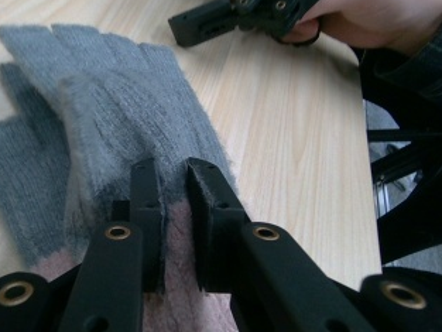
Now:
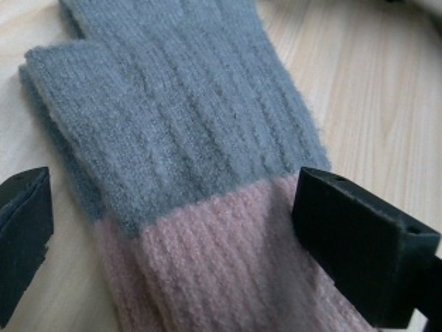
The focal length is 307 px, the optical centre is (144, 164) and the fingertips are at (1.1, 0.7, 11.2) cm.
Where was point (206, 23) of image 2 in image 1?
[137, 69]
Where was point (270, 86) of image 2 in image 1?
[187, 126]
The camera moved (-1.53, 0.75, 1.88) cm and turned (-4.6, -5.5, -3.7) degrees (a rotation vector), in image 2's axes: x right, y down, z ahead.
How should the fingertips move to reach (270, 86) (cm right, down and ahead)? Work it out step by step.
Same point in image 1: (187, 126)
Lens distortion: small
Without the rotation = (187, 126) rotated by (4.6, 5.5, 3.7) degrees = (222, 104)
Disparity in x = 222 - 270 = -48 px
Pixels from centre = 222 - 144 = 78 px
Depth = (focal length * move right - pixels from centre * move ahead) / disparity = (307 * (-1.53) - 78 * 1.88) / (-48) = (-469.71 - 146.64) / (-48) = -616.35 / (-48) = 12.8 cm
Right of the camera = (x - centre x) * depth / focal length = (270 - 144) * 12.8 / 307 = 5.3 cm
Down from the camera = (y - centre y) * depth / focal length = (86 - 164) * 12.8 / 307 = -3.3 cm
From the fingertips = (right, down, depth) - fingertips = (5.3, -3.3, 12.8) - (1.1, 0.7, 11.2) = (4.2, -4.0, 1.6) cm
Would closing now pinch that exact spot? no
